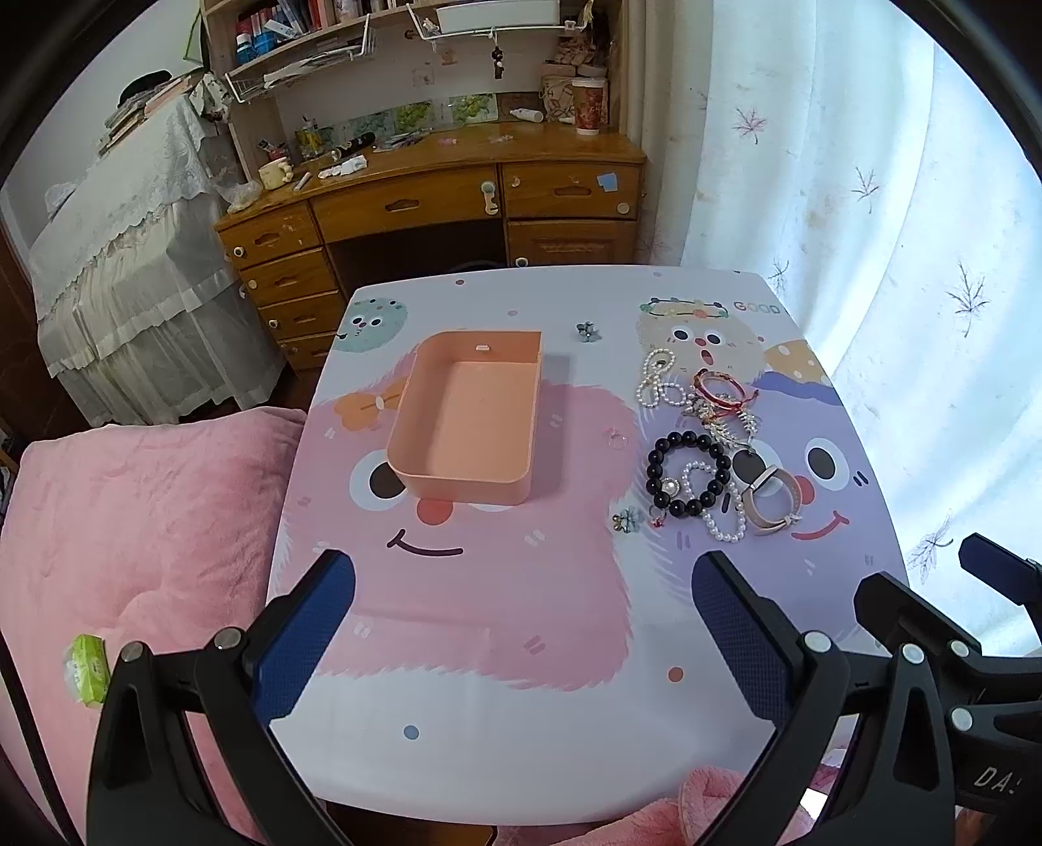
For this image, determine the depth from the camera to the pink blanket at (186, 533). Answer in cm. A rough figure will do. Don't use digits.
forty-nine centimetres
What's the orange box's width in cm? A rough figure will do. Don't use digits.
fourteen centimetres
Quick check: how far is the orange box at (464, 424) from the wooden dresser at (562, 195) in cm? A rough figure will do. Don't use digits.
seventy-three centimetres
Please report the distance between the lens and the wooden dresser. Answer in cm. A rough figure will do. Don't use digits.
eighty-three centimetres
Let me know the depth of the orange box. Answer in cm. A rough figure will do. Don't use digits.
forty centimetres
